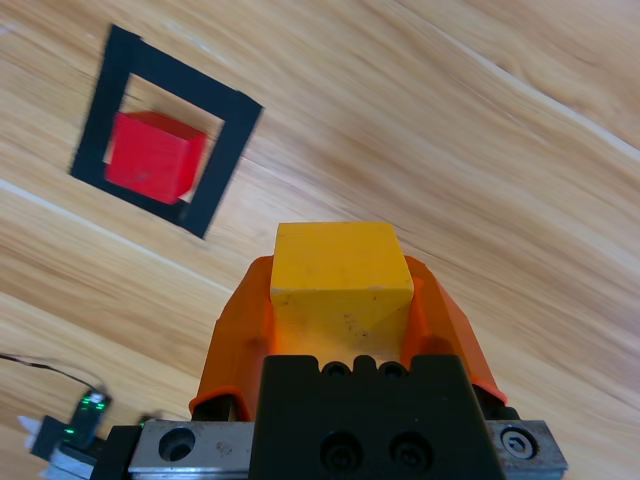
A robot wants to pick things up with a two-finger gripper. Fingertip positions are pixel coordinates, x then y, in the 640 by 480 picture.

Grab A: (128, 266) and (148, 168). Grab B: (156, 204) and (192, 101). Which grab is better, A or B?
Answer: B

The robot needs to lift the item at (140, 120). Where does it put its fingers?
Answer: [[125, 106], [207, 197]]

